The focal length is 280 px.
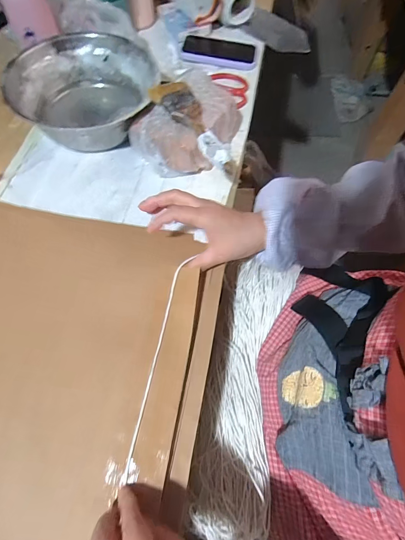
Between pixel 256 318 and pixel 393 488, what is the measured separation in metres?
0.258

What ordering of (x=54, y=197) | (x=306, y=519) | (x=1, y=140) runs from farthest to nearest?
(x=1, y=140) > (x=54, y=197) > (x=306, y=519)

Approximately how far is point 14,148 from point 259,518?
647 mm

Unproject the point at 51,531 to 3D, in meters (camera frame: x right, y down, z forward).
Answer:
(-0.133, 0.230, 0.231)

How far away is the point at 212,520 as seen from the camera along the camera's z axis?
336 mm

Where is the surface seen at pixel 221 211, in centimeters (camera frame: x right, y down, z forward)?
(2.1, -6.7, 33.2)

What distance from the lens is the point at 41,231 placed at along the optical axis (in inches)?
13.69

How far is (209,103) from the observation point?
0.439 metres

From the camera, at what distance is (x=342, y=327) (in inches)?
12.49

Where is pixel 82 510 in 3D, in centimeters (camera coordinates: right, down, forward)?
(-10.8, 21.8, 23.9)

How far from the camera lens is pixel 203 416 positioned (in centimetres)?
38.2

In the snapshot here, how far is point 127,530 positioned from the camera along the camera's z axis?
8.13 inches

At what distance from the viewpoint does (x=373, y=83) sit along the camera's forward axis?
1706 mm

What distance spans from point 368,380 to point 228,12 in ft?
2.431

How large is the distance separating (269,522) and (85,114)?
2.228 feet

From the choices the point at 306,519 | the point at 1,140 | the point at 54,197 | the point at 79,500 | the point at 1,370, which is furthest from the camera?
the point at 1,140

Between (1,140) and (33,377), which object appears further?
(1,140)

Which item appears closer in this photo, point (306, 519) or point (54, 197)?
point (306, 519)

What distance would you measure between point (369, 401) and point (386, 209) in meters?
0.204

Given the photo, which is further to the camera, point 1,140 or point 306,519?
point 1,140

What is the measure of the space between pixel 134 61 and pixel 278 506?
69.7cm

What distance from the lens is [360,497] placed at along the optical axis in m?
0.238

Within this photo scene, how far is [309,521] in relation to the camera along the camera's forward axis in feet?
1.050
